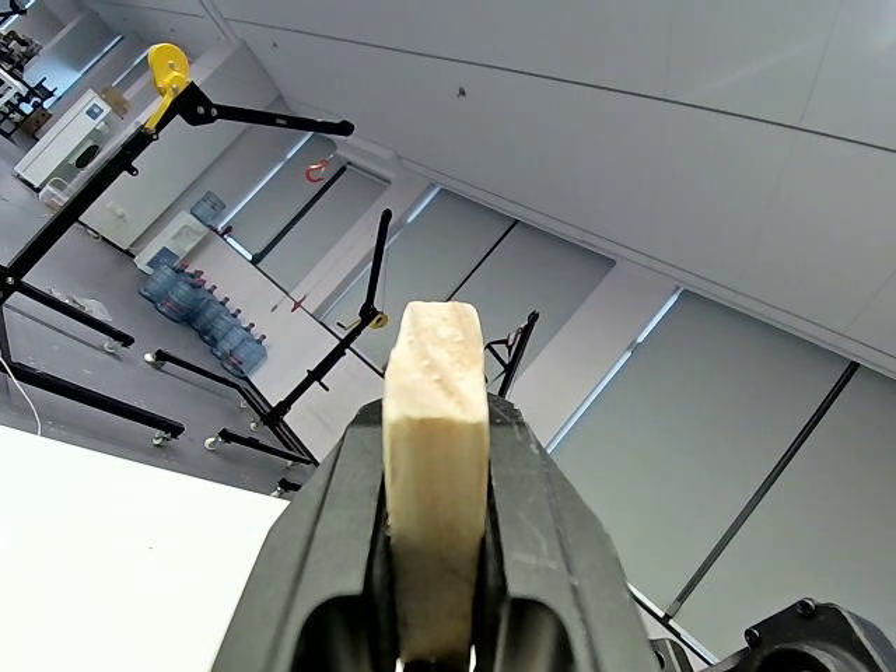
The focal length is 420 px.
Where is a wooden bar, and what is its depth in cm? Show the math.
Pixel: (436, 406)
Edge pixels: (384, 482), (486, 482)
Apparent size = 486 - 384 = 102 px
True size ~ 1.4 cm
Distance = focal length * true size / apparent size = 420 * 1.4 / 102 = 5.8 cm
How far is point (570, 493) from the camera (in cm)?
6.5
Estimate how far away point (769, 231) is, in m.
2.00
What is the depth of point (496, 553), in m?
0.06
